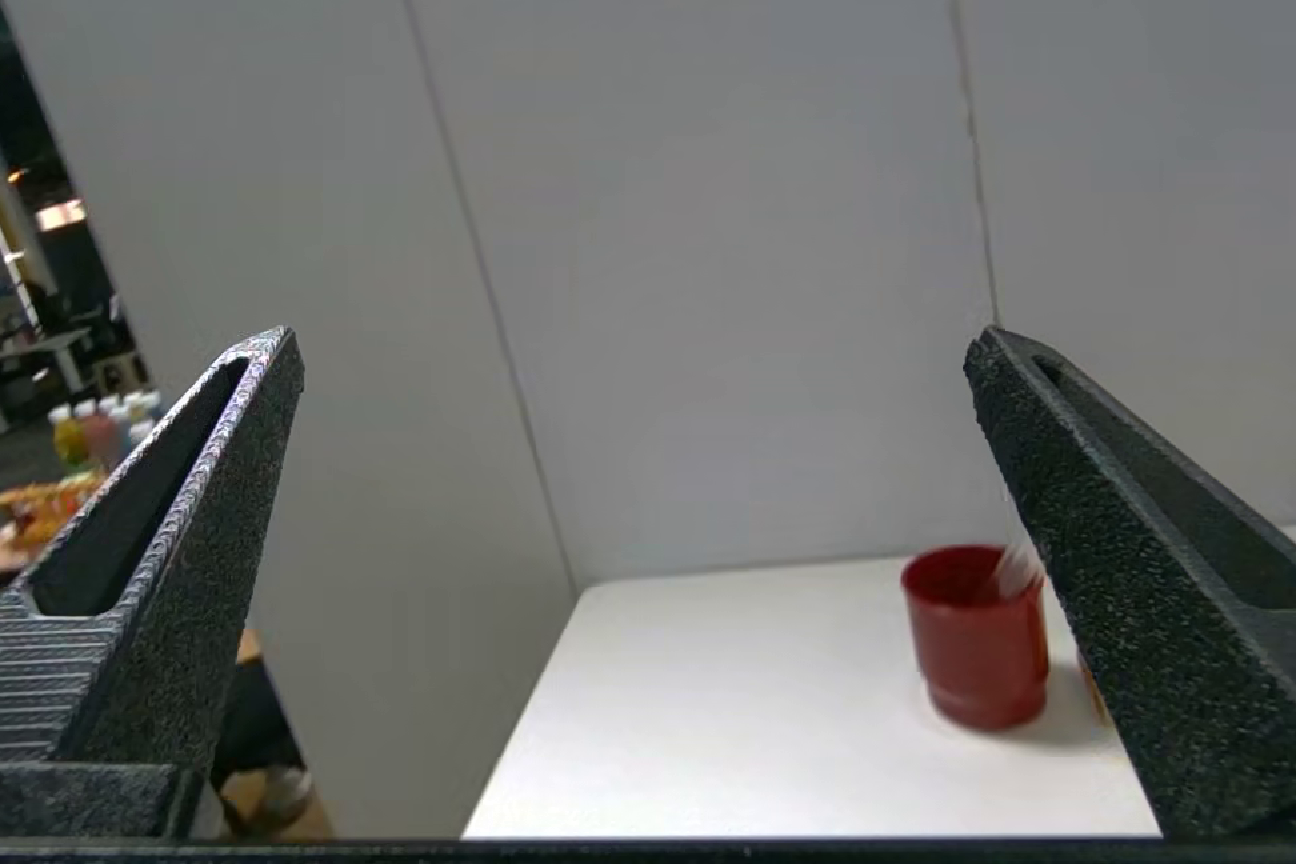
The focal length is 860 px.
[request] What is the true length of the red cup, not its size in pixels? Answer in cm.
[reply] About 11.2 centimeters
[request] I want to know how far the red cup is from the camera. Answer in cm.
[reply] About 50.1 centimeters
